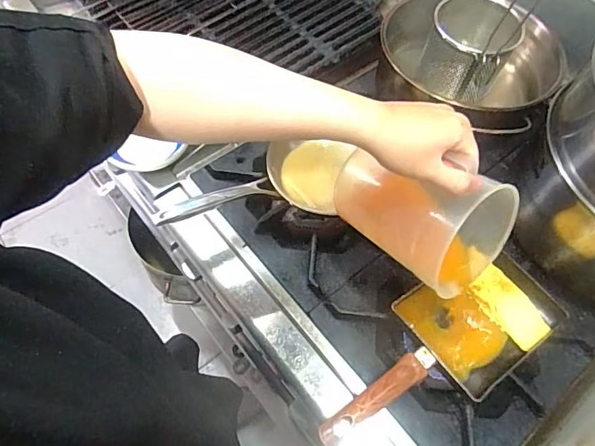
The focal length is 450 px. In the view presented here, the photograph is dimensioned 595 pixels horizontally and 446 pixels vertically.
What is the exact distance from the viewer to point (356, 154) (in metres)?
0.559

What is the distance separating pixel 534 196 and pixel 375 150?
15.97 inches

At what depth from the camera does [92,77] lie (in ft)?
1.062

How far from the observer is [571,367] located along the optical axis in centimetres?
63.8

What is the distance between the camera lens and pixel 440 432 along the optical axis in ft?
1.925

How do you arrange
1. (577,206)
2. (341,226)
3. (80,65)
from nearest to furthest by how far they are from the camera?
(80,65) < (577,206) < (341,226)

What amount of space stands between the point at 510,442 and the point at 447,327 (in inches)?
6.22

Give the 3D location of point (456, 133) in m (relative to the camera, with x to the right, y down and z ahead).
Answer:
(0.148, -0.083, 0.422)

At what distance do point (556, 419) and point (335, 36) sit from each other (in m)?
0.788

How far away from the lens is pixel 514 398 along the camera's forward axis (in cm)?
60.8

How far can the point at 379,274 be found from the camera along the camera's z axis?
0.686 m

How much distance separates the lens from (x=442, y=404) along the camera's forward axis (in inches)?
24.53

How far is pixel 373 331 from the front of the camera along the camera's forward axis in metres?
0.650

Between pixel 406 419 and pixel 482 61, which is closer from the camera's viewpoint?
pixel 406 419

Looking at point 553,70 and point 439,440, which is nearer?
point 439,440

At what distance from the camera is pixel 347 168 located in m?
0.569

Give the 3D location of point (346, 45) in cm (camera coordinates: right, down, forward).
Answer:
(10.2, -36.9, 93.7)

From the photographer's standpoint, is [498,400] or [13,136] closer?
[13,136]

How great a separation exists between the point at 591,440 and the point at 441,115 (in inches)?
16.94

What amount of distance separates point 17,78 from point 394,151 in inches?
11.99

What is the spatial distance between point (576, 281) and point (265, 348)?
18.34 inches

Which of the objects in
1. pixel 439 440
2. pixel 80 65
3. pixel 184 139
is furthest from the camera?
pixel 439 440

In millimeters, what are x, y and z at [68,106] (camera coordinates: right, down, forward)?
(-154, -78, 303)
